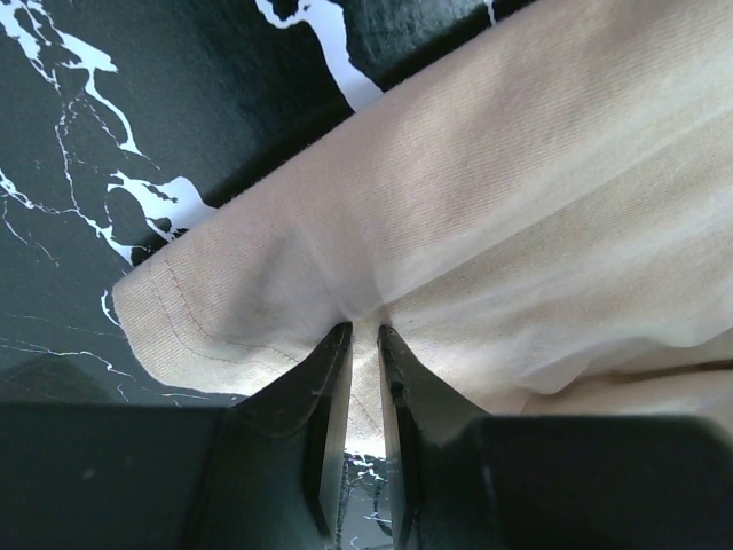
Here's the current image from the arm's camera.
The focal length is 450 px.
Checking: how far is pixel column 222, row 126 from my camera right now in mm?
Roughly 100 millimeters.
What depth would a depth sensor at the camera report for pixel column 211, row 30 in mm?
Estimated at 86 millimeters.
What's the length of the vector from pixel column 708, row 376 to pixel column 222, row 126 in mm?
Estimated: 191 millimeters.
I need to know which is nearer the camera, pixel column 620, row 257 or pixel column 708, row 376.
Pixel column 620, row 257, by the look of it.
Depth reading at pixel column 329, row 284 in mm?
The camera is 118 millimeters from pixel column 329, row 284.
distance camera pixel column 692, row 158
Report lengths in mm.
Roughly 108 millimeters from the viewpoint.
